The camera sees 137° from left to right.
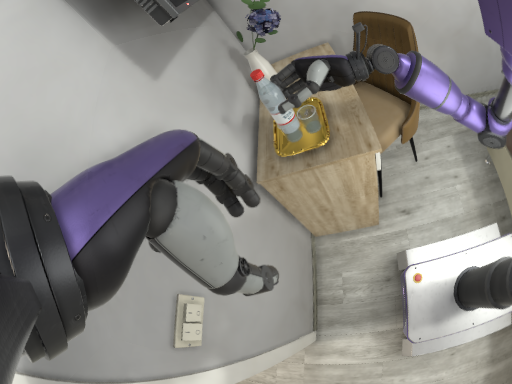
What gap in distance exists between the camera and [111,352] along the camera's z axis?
0.227m

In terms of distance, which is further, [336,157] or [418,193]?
[418,193]

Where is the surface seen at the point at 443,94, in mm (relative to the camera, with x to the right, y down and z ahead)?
(508, -264, 380)

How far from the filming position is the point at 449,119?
1.113 meters

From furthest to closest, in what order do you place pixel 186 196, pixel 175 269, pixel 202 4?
1. pixel 202 4
2. pixel 175 269
3. pixel 186 196

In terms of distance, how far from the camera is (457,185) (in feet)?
3.104

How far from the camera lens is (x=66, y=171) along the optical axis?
0.816 feet

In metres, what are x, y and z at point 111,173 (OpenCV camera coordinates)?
(-0.075, -0.010, 0.093)

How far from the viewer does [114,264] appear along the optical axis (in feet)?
0.259

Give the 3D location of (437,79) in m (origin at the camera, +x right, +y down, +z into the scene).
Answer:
(0.478, -0.296, 0.365)

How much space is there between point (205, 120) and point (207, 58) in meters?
0.308

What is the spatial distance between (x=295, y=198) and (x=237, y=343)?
1.988 ft

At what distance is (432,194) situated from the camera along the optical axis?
40.73 inches

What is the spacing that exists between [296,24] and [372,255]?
4.599ft

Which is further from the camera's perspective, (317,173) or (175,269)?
(317,173)

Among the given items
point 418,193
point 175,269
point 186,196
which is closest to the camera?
point 186,196

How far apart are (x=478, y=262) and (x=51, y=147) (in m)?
1.426

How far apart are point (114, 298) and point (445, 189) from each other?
1.624 meters

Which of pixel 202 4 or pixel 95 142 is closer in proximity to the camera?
pixel 95 142

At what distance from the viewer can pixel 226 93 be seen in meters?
0.774

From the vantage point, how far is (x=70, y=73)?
25.2cm

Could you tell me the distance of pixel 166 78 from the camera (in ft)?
1.623

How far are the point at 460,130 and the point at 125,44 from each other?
196.6cm
